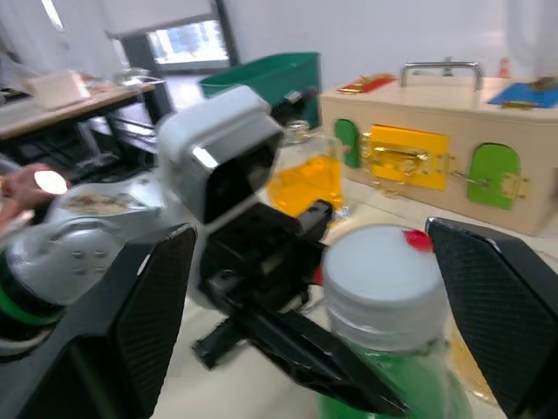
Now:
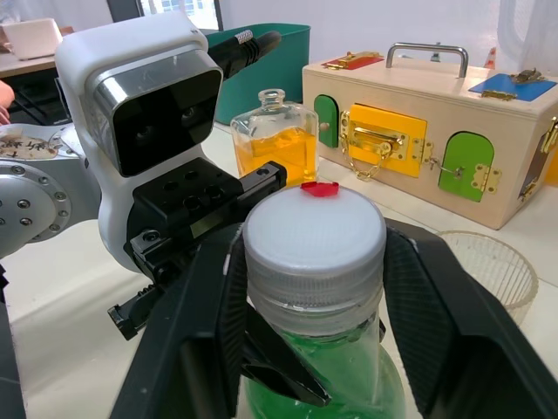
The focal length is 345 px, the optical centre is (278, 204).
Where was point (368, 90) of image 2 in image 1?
[386, 111]
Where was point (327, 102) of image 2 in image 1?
[346, 126]
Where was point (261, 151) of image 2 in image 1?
[288, 180]
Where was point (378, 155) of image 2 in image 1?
[403, 172]
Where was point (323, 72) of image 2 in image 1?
[339, 97]
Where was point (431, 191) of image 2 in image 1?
[459, 203]
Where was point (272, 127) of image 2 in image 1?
[298, 156]
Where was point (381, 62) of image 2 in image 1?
[395, 82]
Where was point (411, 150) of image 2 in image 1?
[436, 165]
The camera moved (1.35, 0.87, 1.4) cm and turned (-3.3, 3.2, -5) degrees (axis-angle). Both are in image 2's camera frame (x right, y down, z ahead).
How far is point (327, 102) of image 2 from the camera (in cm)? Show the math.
Same point in image 1: (346, 126)
Lens distortion: small
Without the rotation = (346, 126) rotated by (3.3, -3.2, 5) degrees = (334, 111)
Disparity in y = 111 - 102 = 9 px, too small to triangulate
Depth by eye ≈ 47.4 cm
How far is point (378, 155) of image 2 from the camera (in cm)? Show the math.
Same point in image 1: (403, 172)
Lens distortion: small
Without the rotation = (403, 172) rotated by (3.3, -3.2, 5) degrees = (385, 163)
Disparity in y = 163 - 155 = 8 px, too small to triangulate
Depth by eye ≈ 43.2 cm
